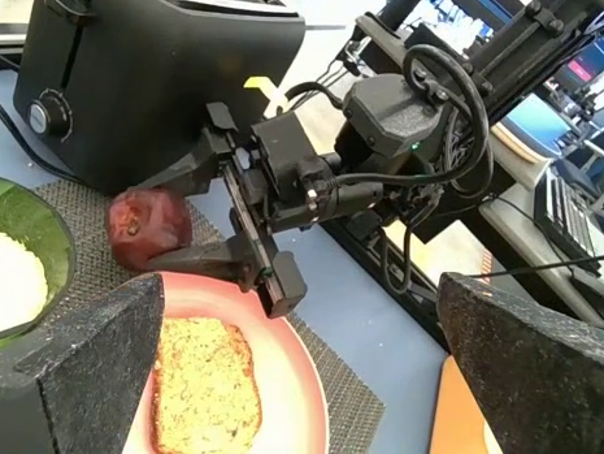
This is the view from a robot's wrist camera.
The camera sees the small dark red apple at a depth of 0.298 m.
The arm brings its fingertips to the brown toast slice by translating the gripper 0.053 m left, 0.161 m down and 0.141 m forward.
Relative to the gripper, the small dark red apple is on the left.
